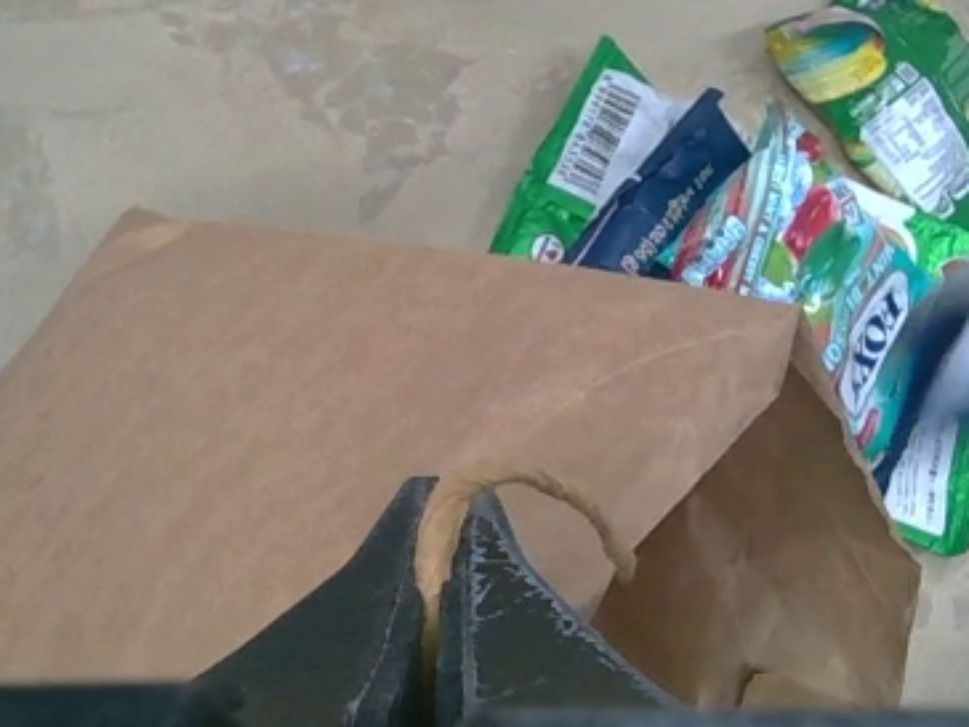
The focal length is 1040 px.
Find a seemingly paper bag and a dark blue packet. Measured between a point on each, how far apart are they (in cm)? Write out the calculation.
Seemingly paper bag: at (754, 603), depth ~ 33.7 cm
Dark blue packet: at (701, 150), depth ~ 54.9 cm
Difference in the image plane ~ 18.3 cm
Depth difference = 54.9 - 33.7 = 21.2 cm
Straight-line distance = sqrt(difference in the image plane**2 + depth difference**2) = sqrt(18.3**2 + 21.2**2) = 28.0 cm
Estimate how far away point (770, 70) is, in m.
0.630
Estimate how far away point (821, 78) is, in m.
0.599
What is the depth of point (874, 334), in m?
0.554
